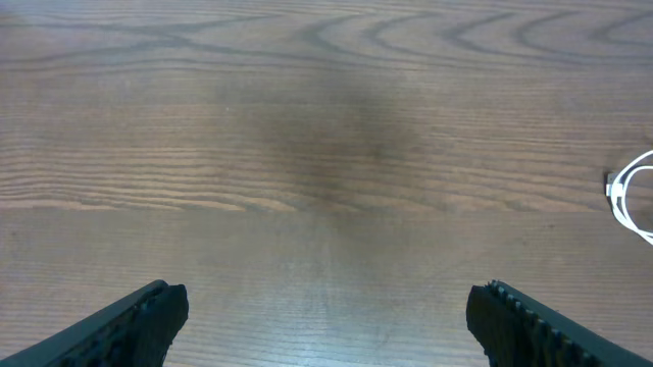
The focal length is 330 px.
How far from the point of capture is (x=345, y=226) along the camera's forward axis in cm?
37.9

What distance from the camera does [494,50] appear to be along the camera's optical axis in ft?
1.458

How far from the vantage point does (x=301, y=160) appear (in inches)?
15.98

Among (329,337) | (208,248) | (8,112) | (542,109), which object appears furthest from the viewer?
(8,112)

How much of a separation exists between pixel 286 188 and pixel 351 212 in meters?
0.083

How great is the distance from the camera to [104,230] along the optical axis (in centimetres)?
38.8

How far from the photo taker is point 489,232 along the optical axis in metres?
0.371

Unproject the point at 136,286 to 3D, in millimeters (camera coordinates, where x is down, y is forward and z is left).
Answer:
(115, 367, 215)

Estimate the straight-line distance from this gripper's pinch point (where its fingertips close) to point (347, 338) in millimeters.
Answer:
280

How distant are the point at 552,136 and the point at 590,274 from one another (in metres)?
0.165

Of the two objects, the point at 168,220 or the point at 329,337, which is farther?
the point at 168,220

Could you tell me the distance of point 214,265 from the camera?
371mm

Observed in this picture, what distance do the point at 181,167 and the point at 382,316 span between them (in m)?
0.294

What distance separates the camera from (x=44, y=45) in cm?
47.8

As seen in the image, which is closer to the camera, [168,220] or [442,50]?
[168,220]

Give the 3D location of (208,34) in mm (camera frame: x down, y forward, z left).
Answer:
(-214, 471, 172)

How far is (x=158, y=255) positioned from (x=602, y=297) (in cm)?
48.6

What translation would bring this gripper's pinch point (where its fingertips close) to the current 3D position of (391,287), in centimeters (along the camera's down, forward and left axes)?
(7.9, 26.2, -6.8)

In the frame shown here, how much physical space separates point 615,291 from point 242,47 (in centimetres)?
53.5

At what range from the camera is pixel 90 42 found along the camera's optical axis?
47.6 cm

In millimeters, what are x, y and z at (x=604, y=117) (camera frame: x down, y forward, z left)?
(-83, 408, -343)

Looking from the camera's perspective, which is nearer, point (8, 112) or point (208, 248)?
point (208, 248)

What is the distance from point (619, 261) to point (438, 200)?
20.2 cm

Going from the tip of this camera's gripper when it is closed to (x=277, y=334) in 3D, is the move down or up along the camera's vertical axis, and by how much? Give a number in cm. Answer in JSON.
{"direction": "down", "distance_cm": 12.5}

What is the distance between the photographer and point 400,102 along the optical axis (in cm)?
42.5

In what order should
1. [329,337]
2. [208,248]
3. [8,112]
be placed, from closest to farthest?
1. [329,337]
2. [208,248]
3. [8,112]

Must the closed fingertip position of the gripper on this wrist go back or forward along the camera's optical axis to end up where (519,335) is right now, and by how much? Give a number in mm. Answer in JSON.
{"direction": "back", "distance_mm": 23}
